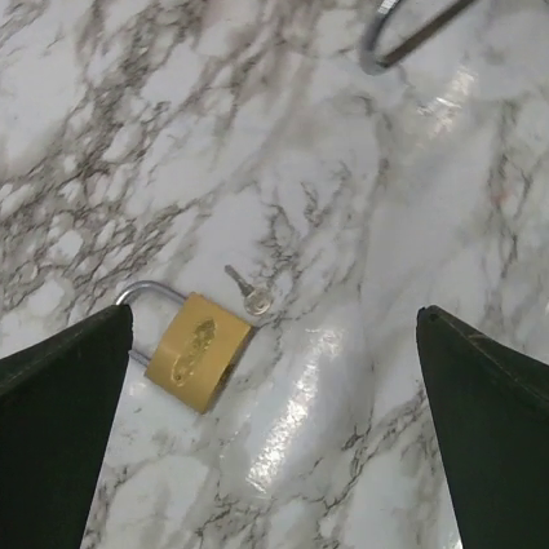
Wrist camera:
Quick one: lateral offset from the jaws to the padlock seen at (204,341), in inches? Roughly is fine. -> It comes to 2in left.
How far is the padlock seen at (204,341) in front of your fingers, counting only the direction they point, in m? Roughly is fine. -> 0.09m ahead.
